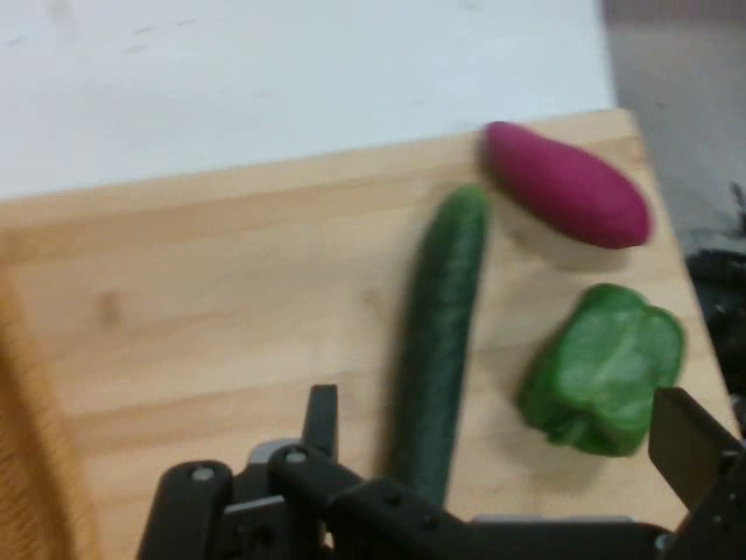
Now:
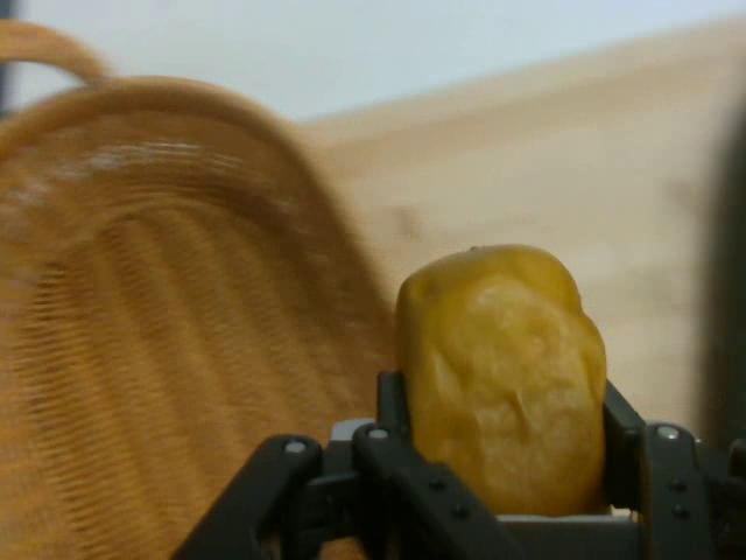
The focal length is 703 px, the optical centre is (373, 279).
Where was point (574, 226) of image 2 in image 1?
[273, 325]
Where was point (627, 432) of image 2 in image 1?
on the gripper
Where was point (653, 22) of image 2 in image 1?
[372, 138]
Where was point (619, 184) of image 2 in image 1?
[320, 288]
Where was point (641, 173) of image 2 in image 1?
[342, 278]
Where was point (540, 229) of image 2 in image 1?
[241, 325]
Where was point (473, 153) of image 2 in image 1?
[188, 244]
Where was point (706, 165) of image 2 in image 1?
[401, 276]
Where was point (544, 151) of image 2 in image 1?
[256, 249]
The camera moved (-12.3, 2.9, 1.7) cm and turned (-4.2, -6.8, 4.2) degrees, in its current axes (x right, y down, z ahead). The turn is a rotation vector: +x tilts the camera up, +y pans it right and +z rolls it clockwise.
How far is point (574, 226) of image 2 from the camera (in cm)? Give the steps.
Match in image 1: (273, 325)
Lens distortion: small
Corrected for the turn = (273, 325) rotated by (4.2, 6.8, -4.2) degrees = (359, 277)
Disparity in x = 359 - 574 = -215 px
Pixels from centre = 359 - 373 = -14 px
Depth = (focal length · move right - pixels from centre · move ahead) / disparity = (703 · (-12.3) - (-14) · 1.7) / (-215) = (-8646.9 - (-23.8)) / (-215) = -8623.1 / (-215) = 40.1 cm
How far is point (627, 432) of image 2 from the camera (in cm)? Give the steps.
Match in image 1: it moves with the camera, so can't triangulate
Depth by eye ≈ 14.2 cm
